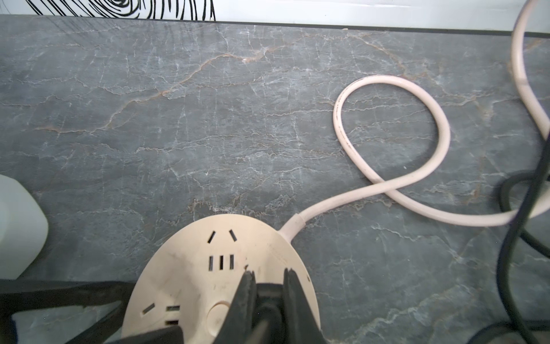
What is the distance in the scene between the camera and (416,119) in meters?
0.18

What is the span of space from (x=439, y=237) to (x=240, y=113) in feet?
0.62

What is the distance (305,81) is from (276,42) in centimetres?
6.8

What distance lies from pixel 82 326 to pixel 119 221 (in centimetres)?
6.6

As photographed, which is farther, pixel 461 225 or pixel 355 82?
pixel 355 82

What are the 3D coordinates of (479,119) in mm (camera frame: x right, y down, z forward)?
(193, -44, 176)

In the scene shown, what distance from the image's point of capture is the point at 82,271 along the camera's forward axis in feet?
0.47

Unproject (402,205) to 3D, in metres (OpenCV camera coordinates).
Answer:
(0.104, 0.025, 0.151)

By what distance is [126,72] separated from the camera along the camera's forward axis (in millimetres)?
225

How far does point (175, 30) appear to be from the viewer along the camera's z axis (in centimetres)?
25.1

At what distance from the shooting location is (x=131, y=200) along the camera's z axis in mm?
164

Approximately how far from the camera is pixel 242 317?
0.212 ft

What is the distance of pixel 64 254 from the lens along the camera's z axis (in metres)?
0.15

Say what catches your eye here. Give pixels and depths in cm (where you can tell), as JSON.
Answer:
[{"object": "white power strip", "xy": [252, 246], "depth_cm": 11.7}, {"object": "black plug", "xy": [268, 297]}]

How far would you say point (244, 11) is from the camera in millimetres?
274

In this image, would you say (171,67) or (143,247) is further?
(171,67)

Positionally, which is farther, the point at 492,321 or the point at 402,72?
the point at 402,72

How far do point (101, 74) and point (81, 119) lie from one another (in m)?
0.06
